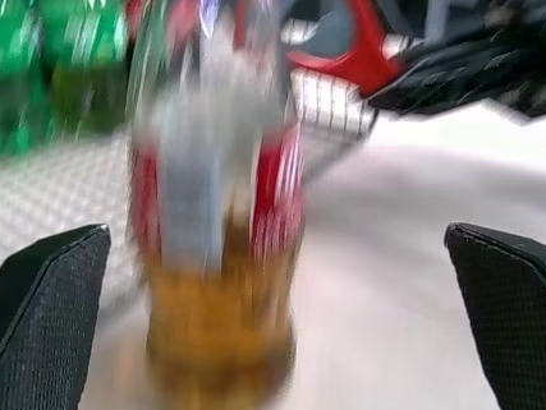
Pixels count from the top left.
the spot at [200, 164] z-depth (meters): 0.129
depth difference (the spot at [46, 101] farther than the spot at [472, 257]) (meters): 0.263
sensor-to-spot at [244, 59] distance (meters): 0.129
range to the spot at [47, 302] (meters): 0.069
